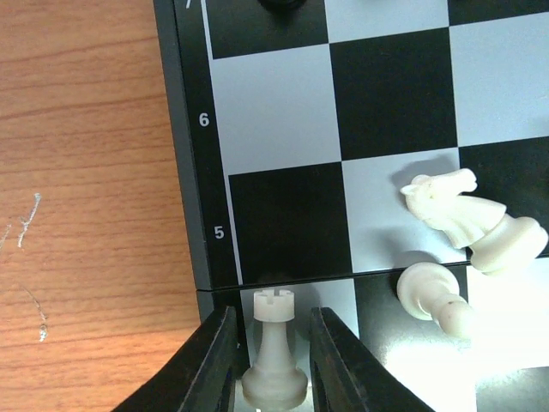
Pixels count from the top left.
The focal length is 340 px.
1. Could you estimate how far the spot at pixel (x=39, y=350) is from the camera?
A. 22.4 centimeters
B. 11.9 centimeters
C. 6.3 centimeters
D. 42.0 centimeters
B
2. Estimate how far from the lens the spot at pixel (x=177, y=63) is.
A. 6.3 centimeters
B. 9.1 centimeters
B
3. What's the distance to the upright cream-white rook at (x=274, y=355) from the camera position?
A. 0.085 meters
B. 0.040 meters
A
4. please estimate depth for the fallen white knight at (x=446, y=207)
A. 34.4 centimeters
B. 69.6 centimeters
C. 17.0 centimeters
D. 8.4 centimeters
D
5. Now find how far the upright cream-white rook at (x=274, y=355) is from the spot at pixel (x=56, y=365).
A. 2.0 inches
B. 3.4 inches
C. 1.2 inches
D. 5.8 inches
B
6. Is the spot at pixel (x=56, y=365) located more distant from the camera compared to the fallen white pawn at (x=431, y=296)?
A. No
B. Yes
B
